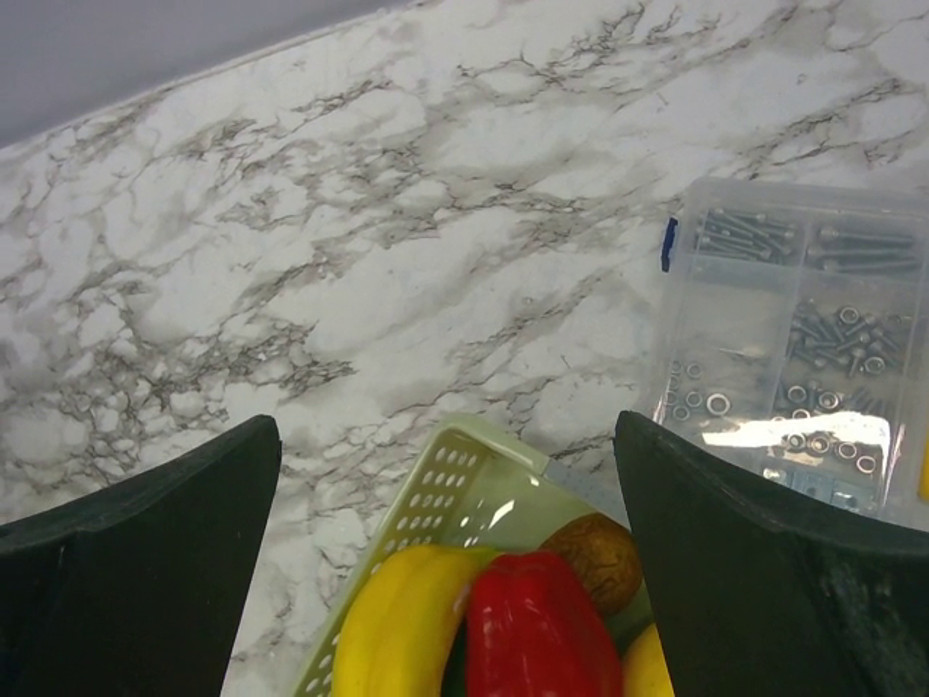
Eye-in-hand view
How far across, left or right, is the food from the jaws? Best guess: 3.2 cm to the right.
